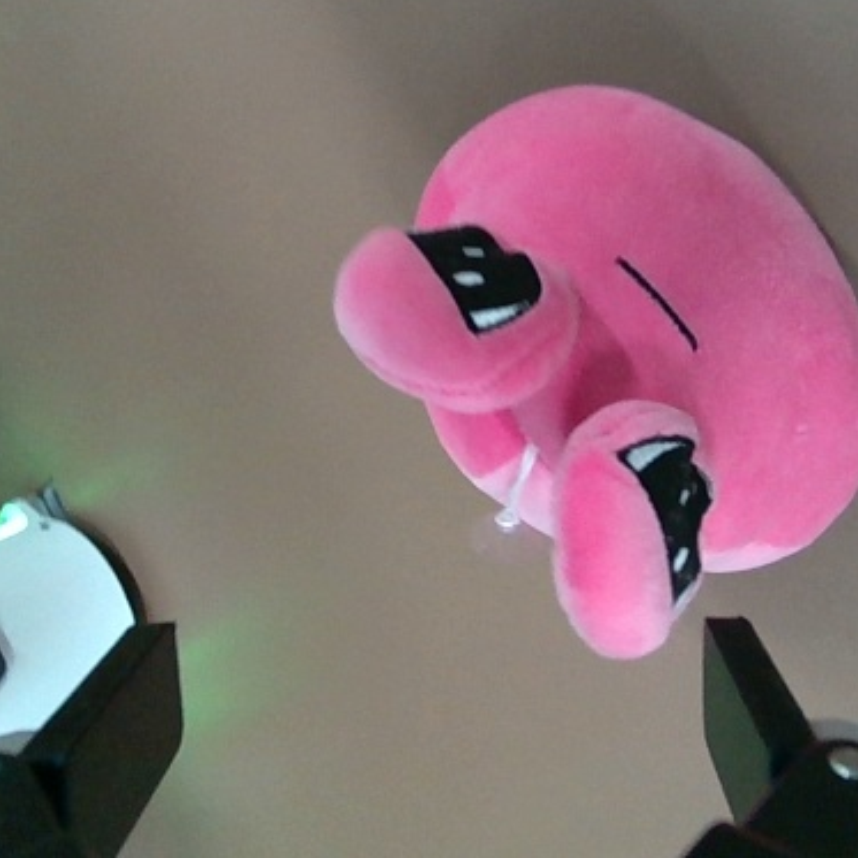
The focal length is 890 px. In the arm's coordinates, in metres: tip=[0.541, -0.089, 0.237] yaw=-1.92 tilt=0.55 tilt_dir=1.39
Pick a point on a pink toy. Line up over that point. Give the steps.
Pink toy: pixel (619, 318)
Where the gripper would land: (573, 519)
Gap right in the picture: about -0.010 m (measured in the arm's xy plane; from this camera angle, the point appears right of the landing spot)
Gap up in the picture: about 0.038 m
Picture right, in the arm's axes = (cos(yaw), sin(yaw)) = (cos(-1.92), sin(-1.92)) = (-0.342, -0.940)
Picture up, in the arm's axes = (-sin(yaw), cos(yaw)) = (0.940, -0.342)
Move = gap right * picture right + gap up * picture up = -0.010 * (-0.342, -0.940) + 0.038 * (0.940, -0.342) = (0.039, -0.004) m
Goal = tip + move = (0.541, -0.089) + (0.039, -0.004) = (0.580, -0.093) m
Length of the move = sqrt(0.039^2 + (-0.004)^2) = 0.039 m
Lined up already (within 0.02 m)? 0.039 >= 0.02, so no
